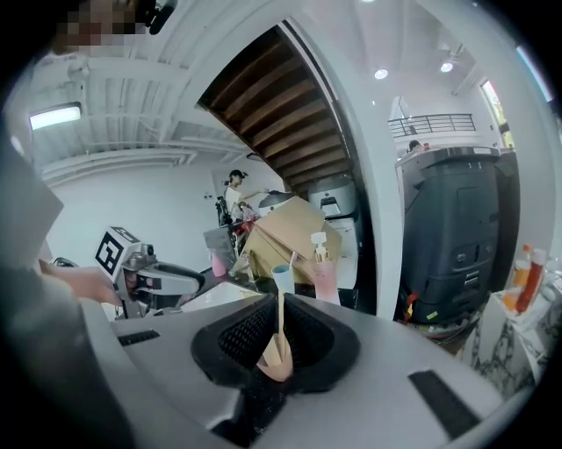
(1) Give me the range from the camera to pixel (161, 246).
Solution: 1.81 m.
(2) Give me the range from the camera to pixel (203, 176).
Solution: 2.51 m.
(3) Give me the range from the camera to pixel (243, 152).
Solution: 2.70 m.
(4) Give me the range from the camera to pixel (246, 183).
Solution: 3.41 m.
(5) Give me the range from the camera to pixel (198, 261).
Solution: 2.32 m.
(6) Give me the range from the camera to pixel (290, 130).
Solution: 1.62 m.
